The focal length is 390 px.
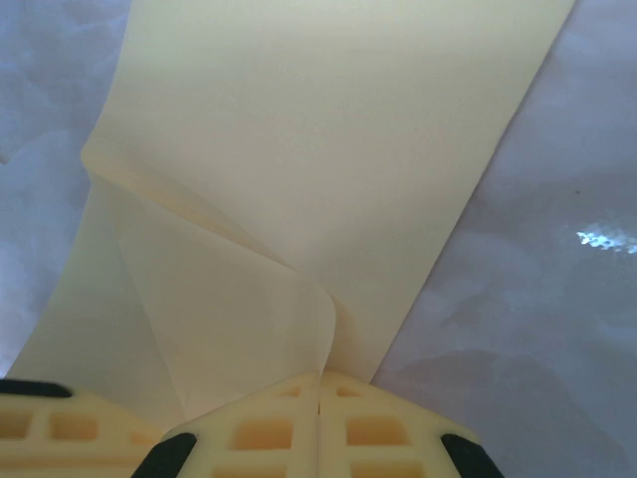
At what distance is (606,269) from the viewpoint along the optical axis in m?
0.07

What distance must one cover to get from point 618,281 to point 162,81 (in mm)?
106

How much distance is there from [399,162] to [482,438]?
6.0cm

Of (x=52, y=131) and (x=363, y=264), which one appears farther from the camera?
(x=52, y=131)

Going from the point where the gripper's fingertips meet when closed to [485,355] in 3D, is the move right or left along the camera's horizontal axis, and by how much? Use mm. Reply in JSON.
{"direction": "right", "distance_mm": 33}

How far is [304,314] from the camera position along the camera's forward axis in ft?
0.29

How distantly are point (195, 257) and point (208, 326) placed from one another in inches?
0.69

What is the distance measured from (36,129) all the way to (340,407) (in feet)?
0.38

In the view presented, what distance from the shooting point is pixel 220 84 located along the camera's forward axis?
9.0 centimetres

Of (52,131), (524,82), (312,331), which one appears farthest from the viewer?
(52,131)

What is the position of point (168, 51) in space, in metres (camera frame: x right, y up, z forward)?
(-0.036, 0.046, 0.094)

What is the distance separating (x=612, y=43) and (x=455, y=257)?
4.4cm

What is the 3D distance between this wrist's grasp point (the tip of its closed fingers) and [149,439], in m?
0.04

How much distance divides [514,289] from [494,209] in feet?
0.05

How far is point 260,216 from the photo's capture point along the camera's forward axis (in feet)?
0.29

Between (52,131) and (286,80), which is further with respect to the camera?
(52,131)

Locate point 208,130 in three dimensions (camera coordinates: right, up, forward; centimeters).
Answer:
(-2.6, 2.6, 9.2)

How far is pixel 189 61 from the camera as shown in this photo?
0.09 metres

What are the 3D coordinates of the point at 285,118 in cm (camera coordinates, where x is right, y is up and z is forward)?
(-0.7, 2.7, 8.5)

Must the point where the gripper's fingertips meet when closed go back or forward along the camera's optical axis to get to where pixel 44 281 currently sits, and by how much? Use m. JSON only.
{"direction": "forward", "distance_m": 0.030}

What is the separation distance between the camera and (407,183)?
0.08 metres

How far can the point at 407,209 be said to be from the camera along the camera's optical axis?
0.08 metres

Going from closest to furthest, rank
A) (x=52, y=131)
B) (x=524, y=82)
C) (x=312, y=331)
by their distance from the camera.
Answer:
(x=524, y=82) < (x=312, y=331) < (x=52, y=131)

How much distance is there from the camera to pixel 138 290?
10.5 cm

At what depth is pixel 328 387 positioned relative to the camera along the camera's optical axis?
0.08 m

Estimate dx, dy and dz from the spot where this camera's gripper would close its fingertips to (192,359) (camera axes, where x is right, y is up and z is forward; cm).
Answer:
(-3.3, 0.5, 0.8)
